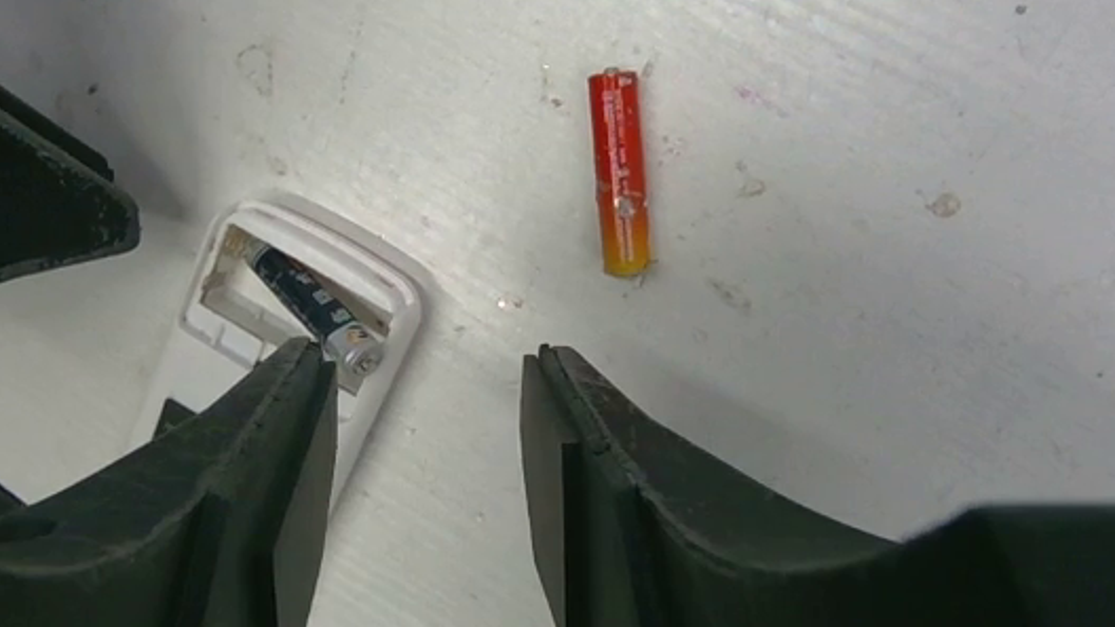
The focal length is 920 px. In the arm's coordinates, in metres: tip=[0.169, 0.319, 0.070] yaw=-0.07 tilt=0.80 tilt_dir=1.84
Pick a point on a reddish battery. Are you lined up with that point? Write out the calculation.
Reddish battery: pixel (628, 258)
Going straight down, the gripper lands at: (522, 292)
Gap right in the image ~ 0.025 m
Gap up in the image ~ 0.010 m
Image right, in the arm's axes = (cos(yaw), sin(yaw)) = (cos(-0.07), sin(-0.07)) = (0.998, -0.070)
Image up, in the arm's axes = (-sin(yaw), cos(yaw)) = (0.070, 0.998)
Move = gap right * image right + gap up * image up = 0.025 * (0.998, -0.070) + 0.010 * (0.070, 0.998) = (0.026, 0.008) m
Goal = tip + move = (0.169, 0.319) + (0.026, 0.008) = (0.195, 0.327) m
Length of the move = sqrt(0.026**2 + 0.008**2) = 0.027 m
Lined up (within 0.02 m)? 0.027 >= 0.02, so no
